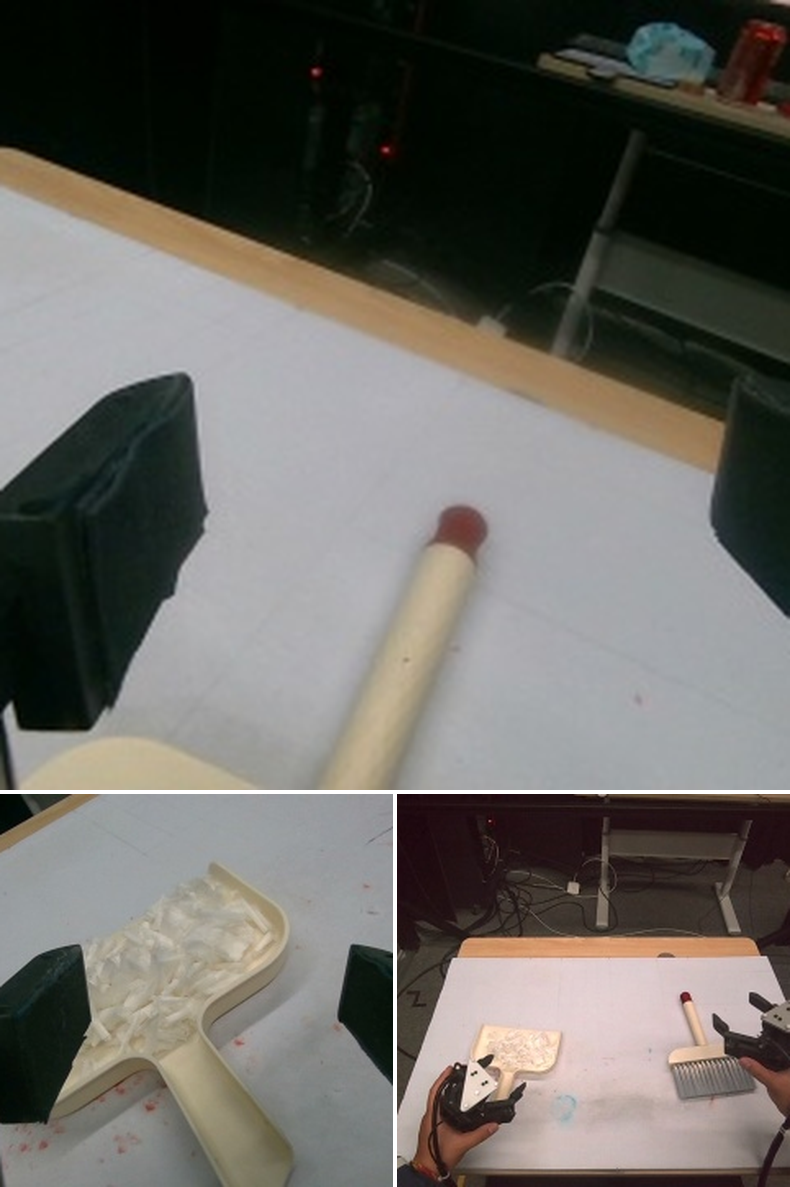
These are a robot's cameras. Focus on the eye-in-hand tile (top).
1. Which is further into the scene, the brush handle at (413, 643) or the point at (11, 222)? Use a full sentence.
Checking the brush handle at (413, 643) against the point at (11, 222), the farther from the camera turns out to be the point at (11, 222).
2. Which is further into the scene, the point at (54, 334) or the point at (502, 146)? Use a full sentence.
Checking the point at (54, 334) against the point at (502, 146), the farther from the camera turns out to be the point at (502, 146).
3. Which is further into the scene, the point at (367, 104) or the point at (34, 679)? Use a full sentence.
Checking the point at (367, 104) against the point at (34, 679), the farther from the camera turns out to be the point at (367, 104).
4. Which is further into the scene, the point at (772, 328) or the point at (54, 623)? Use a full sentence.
Checking the point at (772, 328) against the point at (54, 623), the farther from the camera turns out to be the point at (772, 328).
